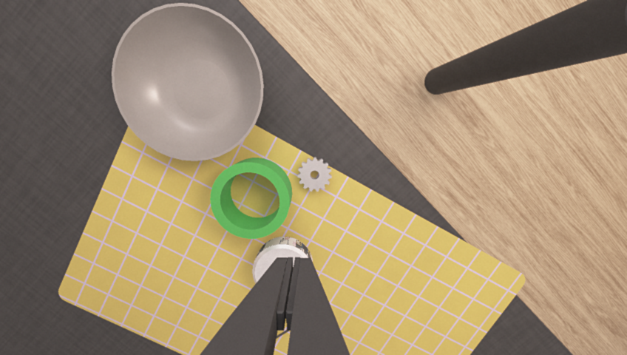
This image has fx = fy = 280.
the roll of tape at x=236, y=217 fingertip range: 0.284 metres
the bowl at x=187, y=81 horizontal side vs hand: left
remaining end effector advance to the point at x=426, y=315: 0.277 metres
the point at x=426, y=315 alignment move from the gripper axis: right 0.182 metres; down 0.249 metres
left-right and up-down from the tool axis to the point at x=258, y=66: left 0.060 metres; up 0.117 metres
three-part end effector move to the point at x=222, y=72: left 0.116 metres; up 0.115 metres; forward 0.280 metres
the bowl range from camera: 0.375 metres
